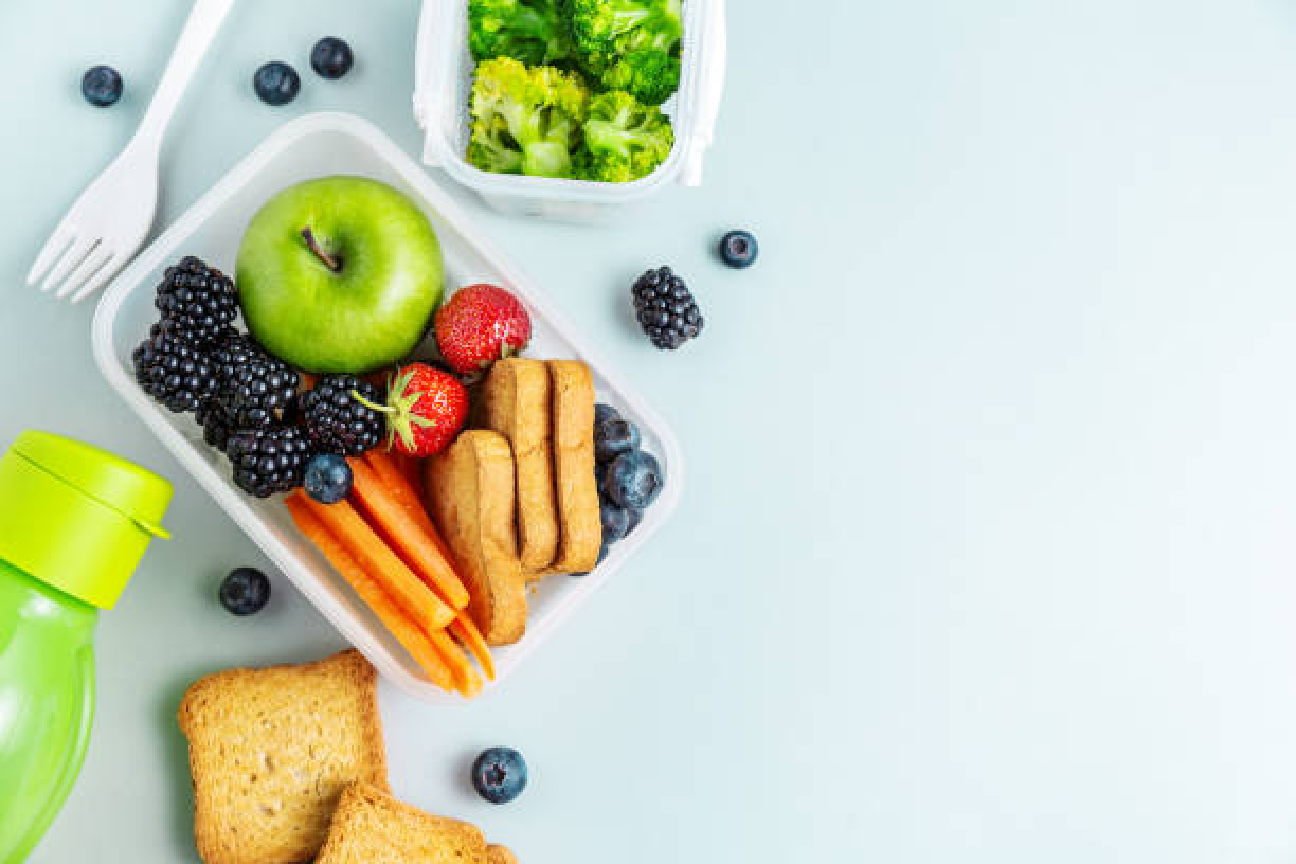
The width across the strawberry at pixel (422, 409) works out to 3.2cm.
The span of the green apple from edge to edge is 7.3cm.
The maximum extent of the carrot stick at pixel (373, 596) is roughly 9.1cm.
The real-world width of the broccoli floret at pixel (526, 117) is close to 4.4cm.
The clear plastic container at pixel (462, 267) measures 14.1cm across.
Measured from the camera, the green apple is 61.8cm away.
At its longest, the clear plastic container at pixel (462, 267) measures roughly 20.9cm.
